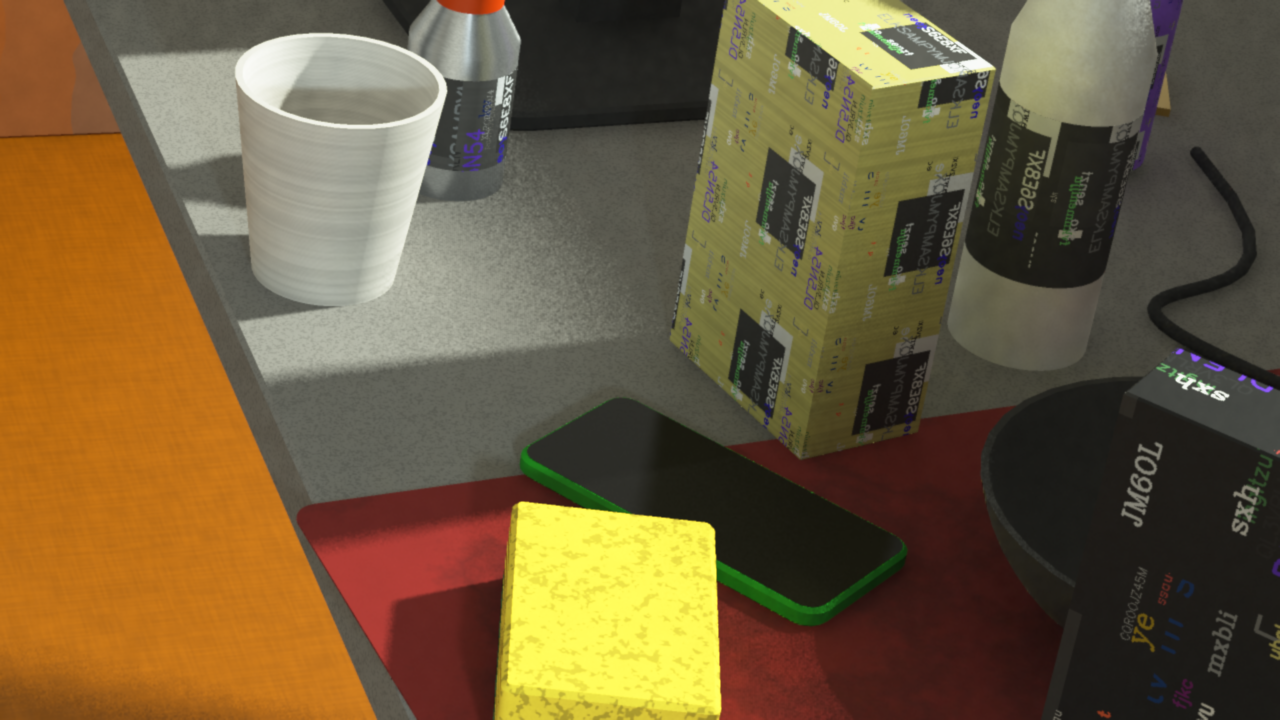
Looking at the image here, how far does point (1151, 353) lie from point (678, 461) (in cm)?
25.2

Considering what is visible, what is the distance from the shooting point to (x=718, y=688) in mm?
1012

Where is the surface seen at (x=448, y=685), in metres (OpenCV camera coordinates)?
(-0.065, 0.111, 1.047)

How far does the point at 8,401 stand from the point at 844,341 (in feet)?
5.44

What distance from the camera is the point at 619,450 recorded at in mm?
1174

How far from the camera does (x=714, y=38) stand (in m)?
1.51

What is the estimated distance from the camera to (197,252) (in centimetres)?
128.6

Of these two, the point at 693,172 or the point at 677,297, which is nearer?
the point at 677,297

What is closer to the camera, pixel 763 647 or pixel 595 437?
pixel 763 647

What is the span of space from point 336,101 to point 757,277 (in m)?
0.20

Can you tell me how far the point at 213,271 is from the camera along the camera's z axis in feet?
4.16

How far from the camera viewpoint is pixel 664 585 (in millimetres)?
1056

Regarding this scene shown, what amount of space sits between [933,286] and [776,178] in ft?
0.24

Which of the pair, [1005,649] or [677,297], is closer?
[1005,649]

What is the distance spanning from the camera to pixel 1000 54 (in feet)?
5.12

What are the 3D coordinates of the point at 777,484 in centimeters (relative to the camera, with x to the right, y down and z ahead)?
(5.2, 4.7, 116.9)

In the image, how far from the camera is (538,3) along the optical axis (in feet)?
4.96
